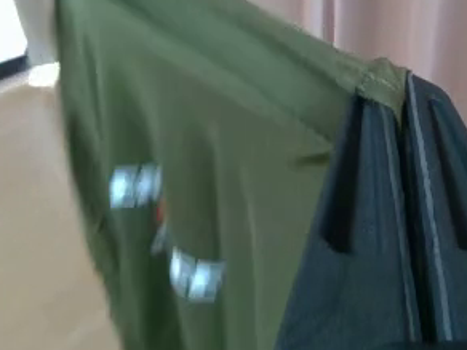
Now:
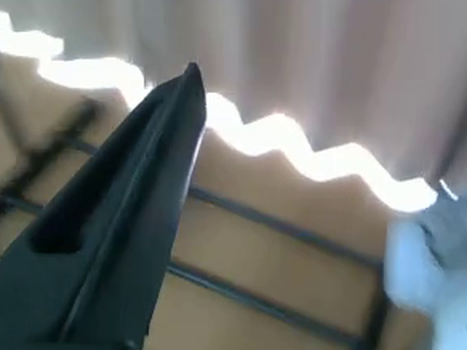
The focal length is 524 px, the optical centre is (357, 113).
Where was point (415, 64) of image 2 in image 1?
out of view
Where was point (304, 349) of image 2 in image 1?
out of view
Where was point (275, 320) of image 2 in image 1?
out of view
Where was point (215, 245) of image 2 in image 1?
out of view
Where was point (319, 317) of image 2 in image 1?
out of view
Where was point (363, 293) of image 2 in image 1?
out of view
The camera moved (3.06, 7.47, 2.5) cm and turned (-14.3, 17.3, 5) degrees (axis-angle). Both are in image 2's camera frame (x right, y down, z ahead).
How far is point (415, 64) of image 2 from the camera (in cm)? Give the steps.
Match in image 1: out of view, so can't triangulate
Depth by eye ≈ 94.0 cm
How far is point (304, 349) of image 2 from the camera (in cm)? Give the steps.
Match in image 1: out of view, so can't triangulate
Depth by eye ≈ 84.7 cm
